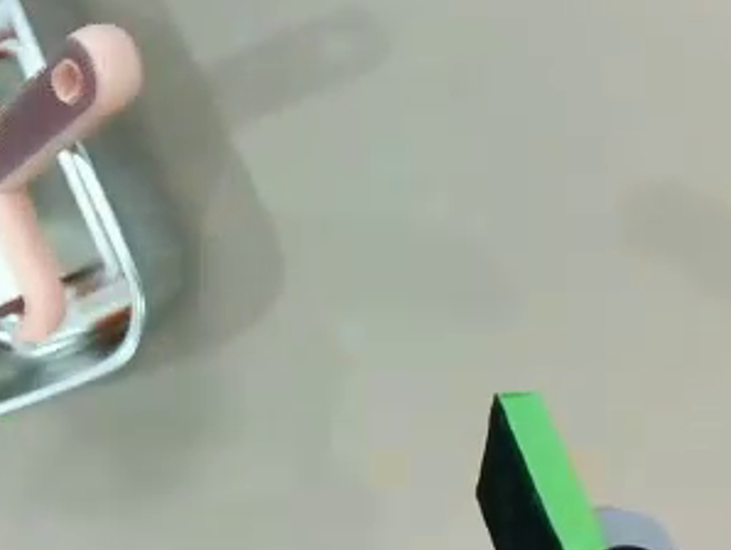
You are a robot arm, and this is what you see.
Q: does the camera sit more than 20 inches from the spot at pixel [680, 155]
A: No
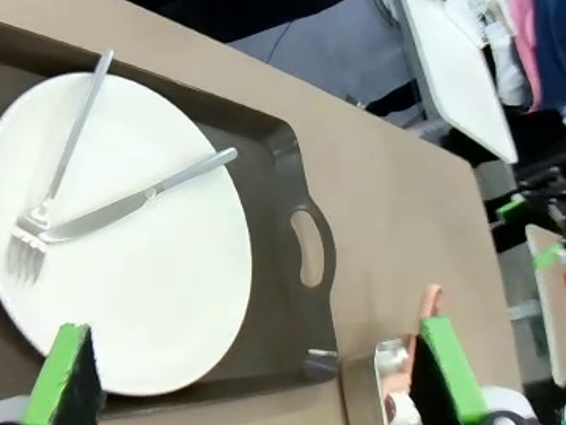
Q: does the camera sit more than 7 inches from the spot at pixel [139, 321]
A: Yes
